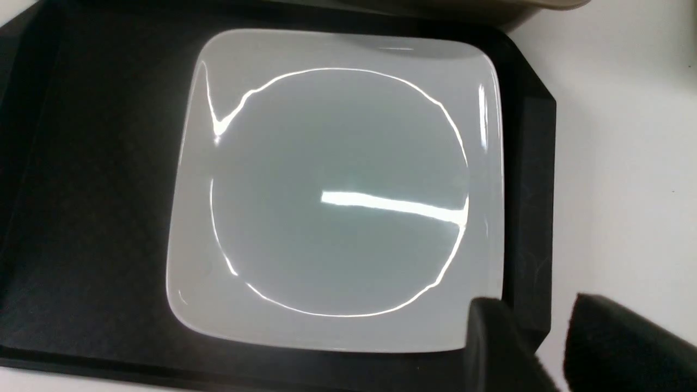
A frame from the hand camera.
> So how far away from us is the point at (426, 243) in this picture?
About 367 millimetres
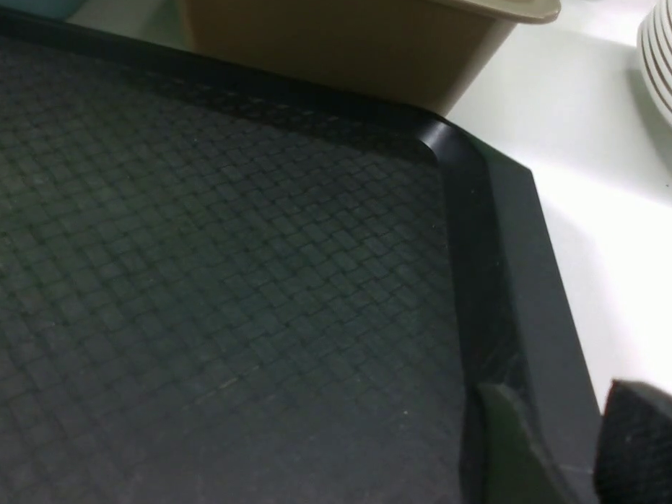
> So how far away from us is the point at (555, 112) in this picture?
About 479 millimetres
